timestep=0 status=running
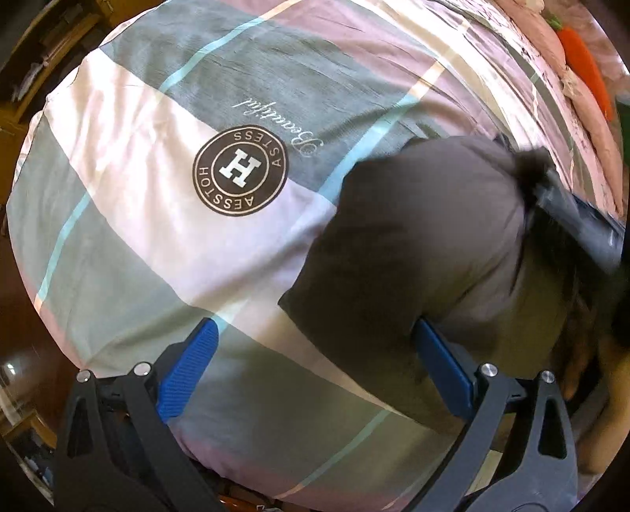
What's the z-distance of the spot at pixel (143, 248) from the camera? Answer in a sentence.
I'd say 18.1 centimetres.

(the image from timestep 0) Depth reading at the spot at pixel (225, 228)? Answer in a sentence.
It's about 19.5 centimetres away.

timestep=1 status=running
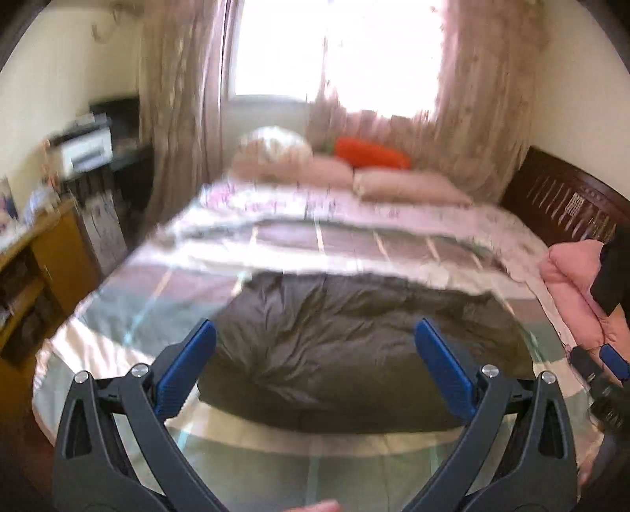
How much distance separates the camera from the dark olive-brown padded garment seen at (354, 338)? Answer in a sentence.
The depth is 33.7 centimetres.

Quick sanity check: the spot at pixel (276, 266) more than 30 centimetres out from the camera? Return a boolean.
true

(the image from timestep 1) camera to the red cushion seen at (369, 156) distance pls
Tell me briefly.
Estimated at 132.2 centimetres.

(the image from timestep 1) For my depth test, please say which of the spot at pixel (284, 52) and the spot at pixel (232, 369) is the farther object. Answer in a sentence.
The spot at pixel (284, 52) is the farther one.

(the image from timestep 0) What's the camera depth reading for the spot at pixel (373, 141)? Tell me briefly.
Looks like 20.4 centimetres.

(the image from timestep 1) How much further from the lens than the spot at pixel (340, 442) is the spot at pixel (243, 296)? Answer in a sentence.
The spot at pixel (243, 296) sits 10.7 centimetres further back.

